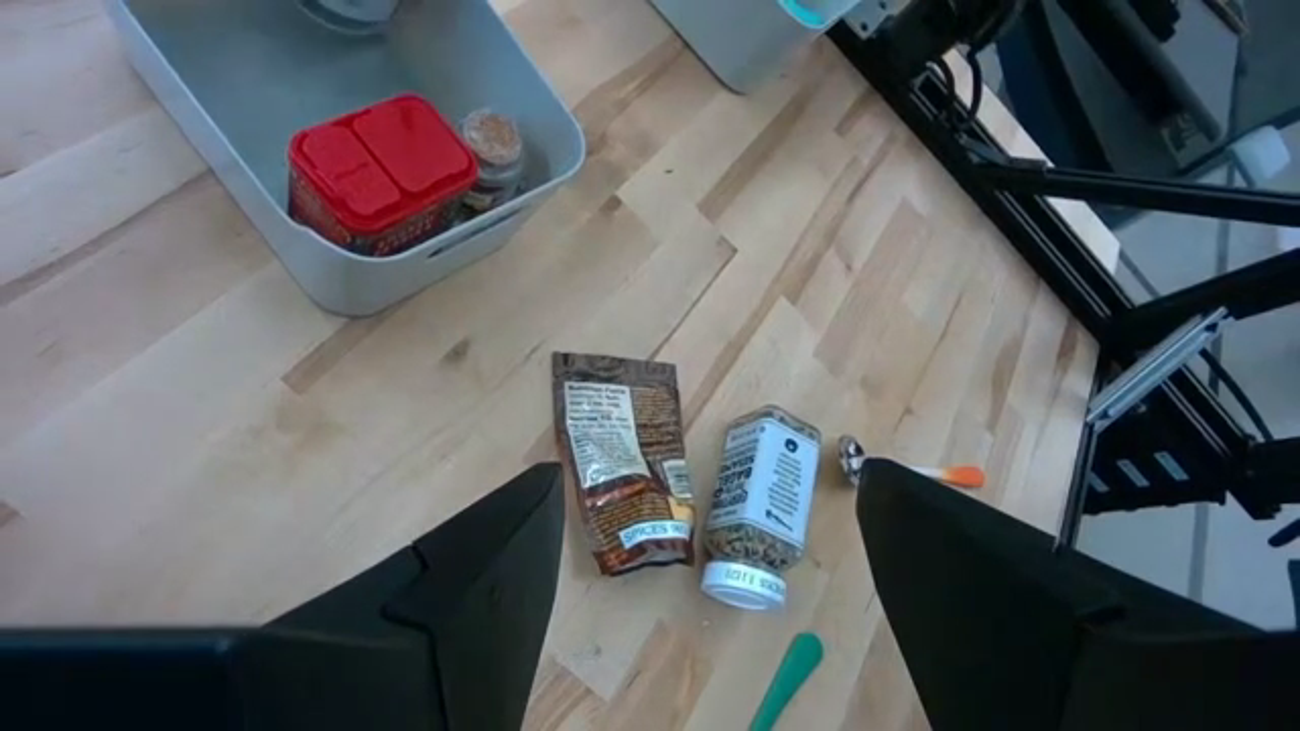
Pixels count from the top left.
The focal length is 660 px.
<question>What's the depth to the brown packet? No need to be exact. Say it as you would aloud.</question>
<answer>thirty-eight centimetres</answer>
<question>Quick check: width of the spice jar near (756, 528)? No need to be exact. Say it as you would aloud.</question>
<answer>five centimetres</answer>
<question>I'm curious how long the spice jar near (756, 528) is. No need to be exact. Say it as you would aloud.</question>
<answer>eleven centimetres</answer>
<question>I'd like to know the width of the red-lidded container. No need to be exact. Say it as you would aloud.</question>
<answer>eight centimetres</answer>
<question>I'd like to know which is nearer the camera: the spice jar near (756, 528) or the red-lidded container.</question>
<answer>the red-lidded container</answer>
